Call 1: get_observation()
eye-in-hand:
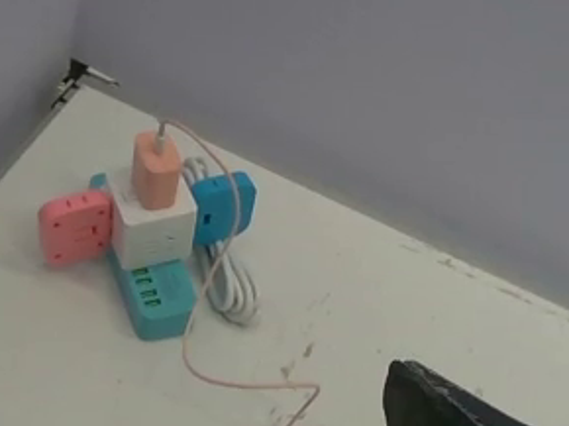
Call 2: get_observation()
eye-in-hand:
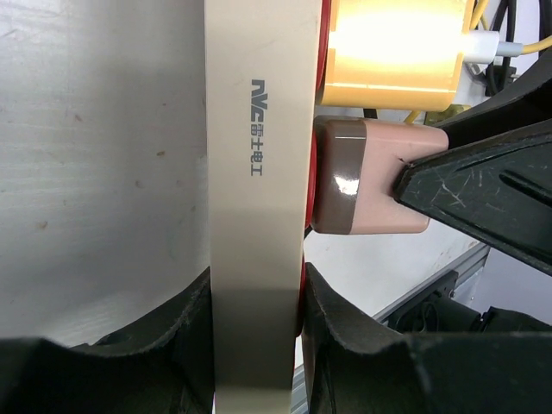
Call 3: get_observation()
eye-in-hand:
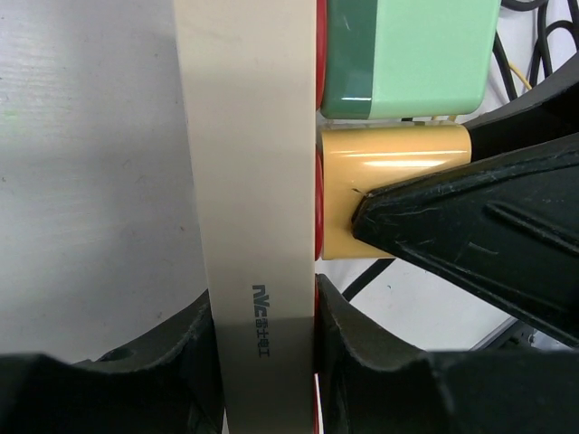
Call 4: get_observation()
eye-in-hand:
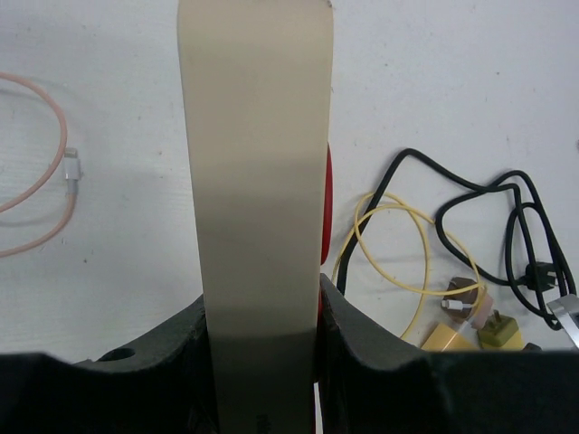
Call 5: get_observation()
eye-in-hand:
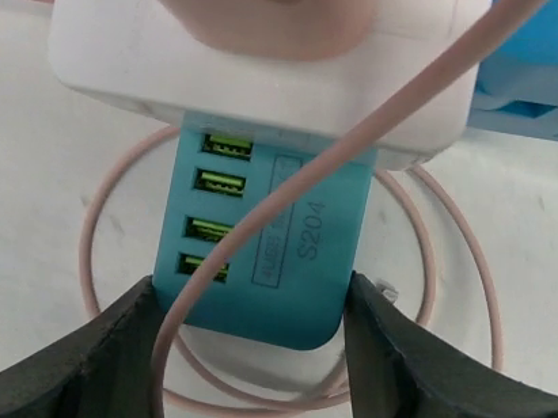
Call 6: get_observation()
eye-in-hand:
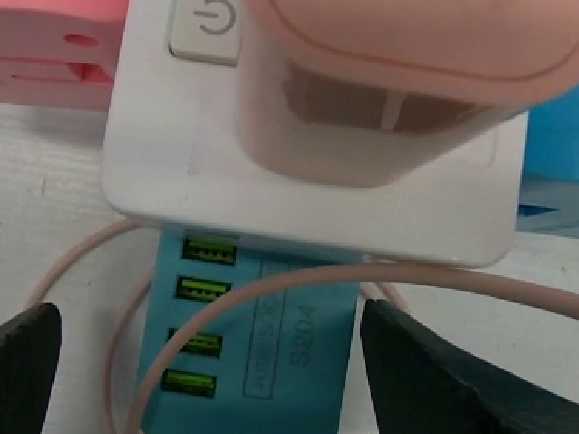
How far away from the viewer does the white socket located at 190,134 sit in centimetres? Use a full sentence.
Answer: Along the camera's viewing axis, the white socket located at 190,134 is 8.2 cm out.
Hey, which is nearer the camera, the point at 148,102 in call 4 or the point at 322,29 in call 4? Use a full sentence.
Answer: Out of the point at 148,102 in call 4 and the point at 322,29 in call 4, closest to the camera is the point at 322,29 in call 4.
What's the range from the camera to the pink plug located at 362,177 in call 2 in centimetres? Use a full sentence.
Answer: The pink plug located at 362,177 in call 2 lies at roughly 11.5 cm from the camera.
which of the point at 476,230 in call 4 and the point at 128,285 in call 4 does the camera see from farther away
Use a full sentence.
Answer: In terms of distance to the camera, between the point at 476,230 in call 4 and the point at 128,285 in call 4 the larger belongs to the point at 476,230 in call 4.
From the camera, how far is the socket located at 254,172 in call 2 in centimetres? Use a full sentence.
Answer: From where the picture was taken, the socket located at 254,172 in call 2 is about 9.2 cm away.
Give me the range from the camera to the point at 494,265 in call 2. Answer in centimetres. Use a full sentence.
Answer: Along the camera's viewing axis, the point at 494,265 in call 2 is 67.0 cm out.
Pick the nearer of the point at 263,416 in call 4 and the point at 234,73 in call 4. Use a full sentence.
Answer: From the camera's viewpoint, the closer of the point at 263,416 in call 4 and the point at 234,73 in call 4 is the point at 234,73 in call 4.
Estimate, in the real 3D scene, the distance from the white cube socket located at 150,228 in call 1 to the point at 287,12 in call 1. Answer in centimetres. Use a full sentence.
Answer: As the crow flies, the white cube socket located at 150,228 in call 1 to the point at 287,12 in call 1 is 27.2 cm.
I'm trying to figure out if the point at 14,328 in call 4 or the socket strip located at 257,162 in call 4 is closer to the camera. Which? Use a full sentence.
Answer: Weighing the point at 14,328 in call 4 against the socket strip located at 257,162 in call 4 for camera distance, the nearer is the socket strip located at 257,162 in call 4.
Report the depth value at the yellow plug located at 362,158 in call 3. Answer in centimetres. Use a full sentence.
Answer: The yellow plug located at 362,158 in call 3 has a depth from the camera of 9.5 cm.
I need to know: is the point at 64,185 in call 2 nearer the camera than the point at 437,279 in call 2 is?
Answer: Yes
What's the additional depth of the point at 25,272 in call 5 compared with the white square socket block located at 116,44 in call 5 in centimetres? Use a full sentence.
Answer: The difference in camera distance, the point at 25,272 in call 5 minus the white square socket block located at 116,44 in call 5, is 7.8 cm.
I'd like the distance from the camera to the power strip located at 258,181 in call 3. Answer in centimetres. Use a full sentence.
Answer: The camera's distance to the power strip located at 258,181 in call 3 comes out to 8.3 cm.
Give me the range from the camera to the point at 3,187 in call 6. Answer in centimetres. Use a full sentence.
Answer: Looking through the camera, the point at 3,187 in call 6 is about 17.0 cm away.
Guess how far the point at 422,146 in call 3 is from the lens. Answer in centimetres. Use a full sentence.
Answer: Measured from the camera, the point at 422,146 in call 3 is 9.7 cm away.
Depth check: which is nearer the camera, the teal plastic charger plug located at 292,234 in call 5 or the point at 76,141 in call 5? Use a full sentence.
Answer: When the teal plastic charger plug located at 292,234 in call 5 and the point at 76,141 in call 5 are compared by distance to the camera, the closer is the teal plastic charger plug located at 292,234 in call 5.
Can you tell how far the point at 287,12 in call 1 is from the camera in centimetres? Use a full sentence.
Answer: Relative to the camera, the point at 287,12 in call 1 sits at a depth of 73.1 cm.
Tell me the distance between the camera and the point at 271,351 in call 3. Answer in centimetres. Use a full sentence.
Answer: The depth at the point at 271,351 in call 3 is 10.0 cm.
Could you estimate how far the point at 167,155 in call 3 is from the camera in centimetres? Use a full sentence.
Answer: The range from the camera to the point at 167,155 in call 3 is 14.6 cm.
